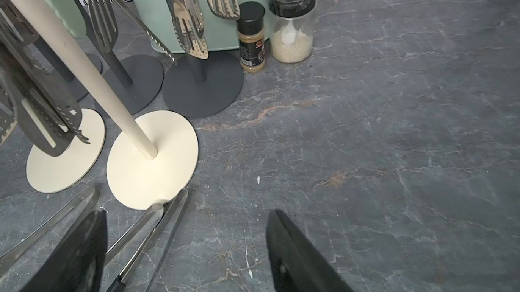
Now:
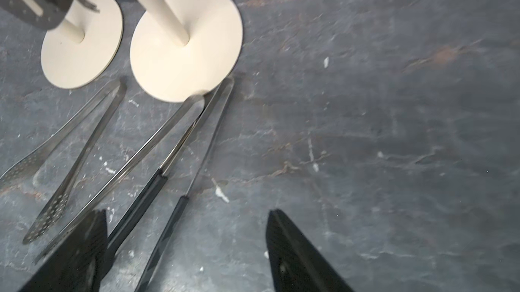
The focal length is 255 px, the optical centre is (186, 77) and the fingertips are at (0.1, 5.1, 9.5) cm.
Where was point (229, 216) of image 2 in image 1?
out of view
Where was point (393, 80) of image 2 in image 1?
[304, 197]
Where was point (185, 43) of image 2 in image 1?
[153, 157]
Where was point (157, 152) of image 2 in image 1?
[119, 259]
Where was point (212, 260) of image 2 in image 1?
out of view
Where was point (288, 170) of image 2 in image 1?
[229, 276]
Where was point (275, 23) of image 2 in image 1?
[222, 146]
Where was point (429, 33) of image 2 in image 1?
[326, 161]
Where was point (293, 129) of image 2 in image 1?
[233, 238]
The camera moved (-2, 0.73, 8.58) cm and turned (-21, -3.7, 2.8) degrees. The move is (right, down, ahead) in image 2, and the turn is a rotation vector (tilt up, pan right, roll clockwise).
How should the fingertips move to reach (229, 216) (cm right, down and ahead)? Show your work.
In image 1: out of view, so can't triangulate
Estimated depth ≈ 22.6 cm
Right of the camera ≈ 3.8 cm
Down from the camera ≈ 11.6 cm
Offset = (right, down, depth) - fingertips = (3.8, 11.6, 22.6) - (0.1, 5.1, 9.5) = (3.7, 6.5, 13.1) cm
Between the fingers? no
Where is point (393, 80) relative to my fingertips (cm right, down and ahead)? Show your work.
In image 1: (304, 197)
Lens distortion: small
Without the rotation = (304, 197) rotated by (21, 3.7, -2.8) degrees = (316, 92)
Parallax in x = 316 - 393 = -77 px
Pixels from centre = 316 - 186 = 130 px
Depth = (focal length × move right - pixels from centre × move ahead) / parallax = (255 × (-2) - 130 × 8.58) / (-77) = (-510 - 1115.4) / (-77) = -1625.4 / (-77) = 21.1 cm
Right of the camera = (x - centre x) × depth / focal length = (393 - 186) × 21.1 / 255 = 17.1 cm
Down from the camera = (y - centre y) × depth / focal length = (80 - 77) × 21.1 / 255 = 0.2 cm
Offset = (right, down, depth) - fingertips = (17.1, 0.2, 21.1) - (0.1, 5.1, 9.5) = (17.0, -4.9, 11.6) cm
Between the fingers? no
